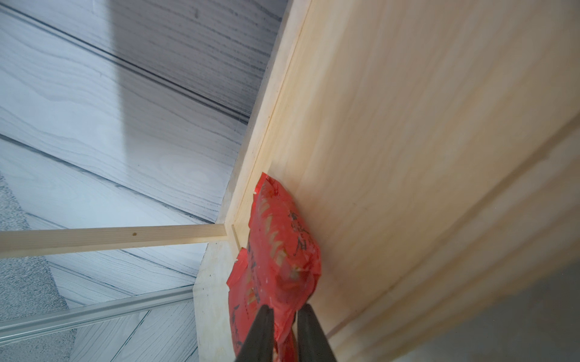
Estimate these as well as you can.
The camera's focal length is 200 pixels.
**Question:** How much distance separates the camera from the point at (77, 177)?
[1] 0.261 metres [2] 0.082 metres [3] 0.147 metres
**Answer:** [1] 0.261 metres

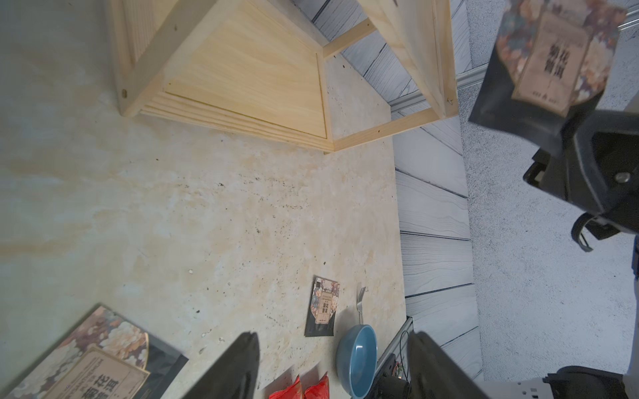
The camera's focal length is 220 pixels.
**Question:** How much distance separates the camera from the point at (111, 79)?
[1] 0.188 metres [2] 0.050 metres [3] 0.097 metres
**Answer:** [1] 0.188 metres

